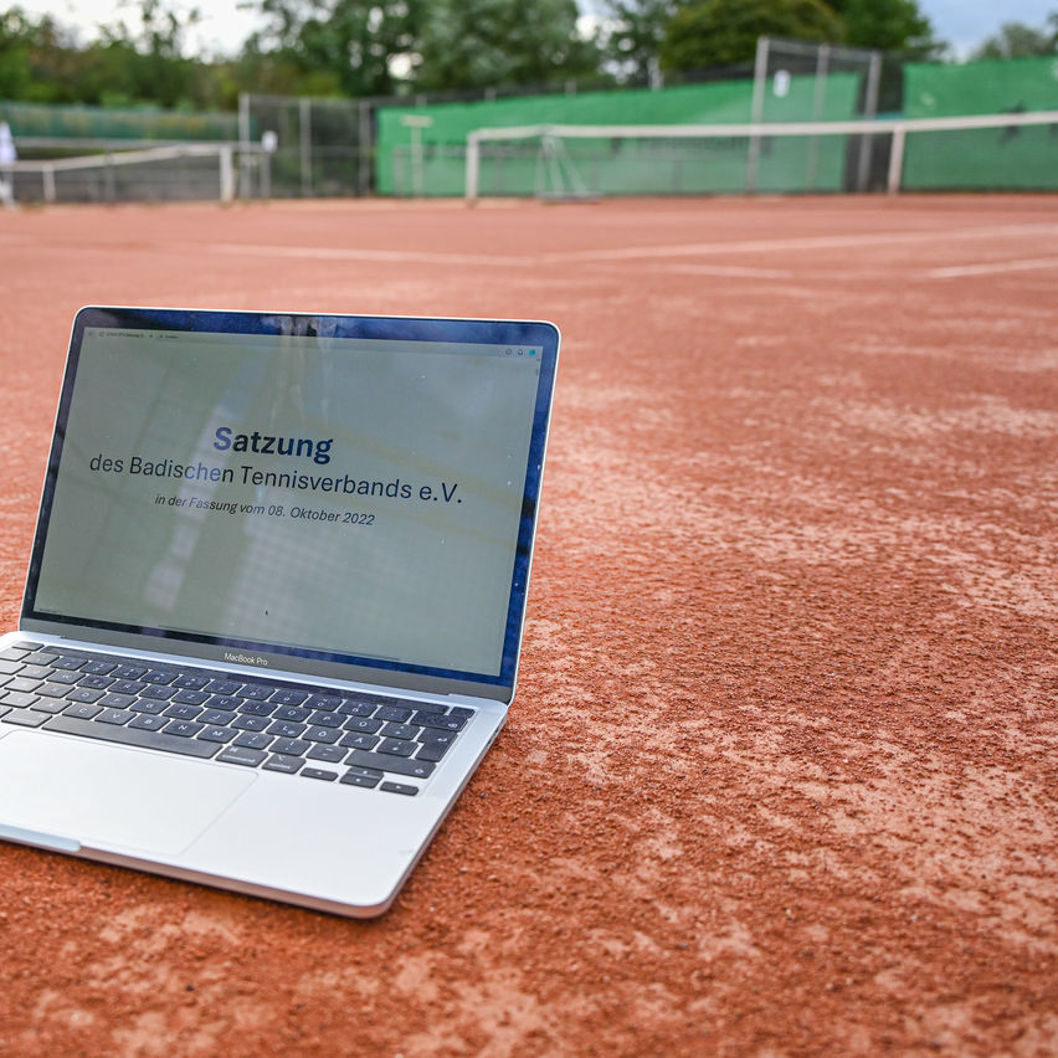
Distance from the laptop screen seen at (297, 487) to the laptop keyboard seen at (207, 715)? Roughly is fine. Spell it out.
fourteen centimetres

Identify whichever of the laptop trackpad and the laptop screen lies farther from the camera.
the laptop screen

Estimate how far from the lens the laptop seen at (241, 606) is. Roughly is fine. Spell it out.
eighty-six centimetres

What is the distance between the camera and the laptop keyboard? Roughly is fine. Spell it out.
eighty centimetres

